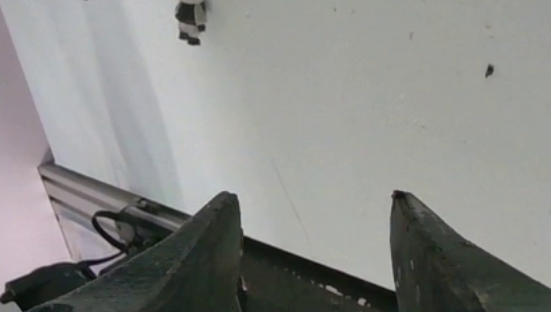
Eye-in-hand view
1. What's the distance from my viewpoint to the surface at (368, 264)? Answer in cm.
around 35.9cm
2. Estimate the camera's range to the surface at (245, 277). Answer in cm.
around 47.9cm
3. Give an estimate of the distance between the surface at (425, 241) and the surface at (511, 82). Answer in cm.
around 16.0cm
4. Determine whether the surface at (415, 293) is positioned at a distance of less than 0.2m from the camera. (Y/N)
Y
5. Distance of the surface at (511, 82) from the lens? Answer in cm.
around 23.9cm
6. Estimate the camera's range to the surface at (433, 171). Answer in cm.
around 29.1cm
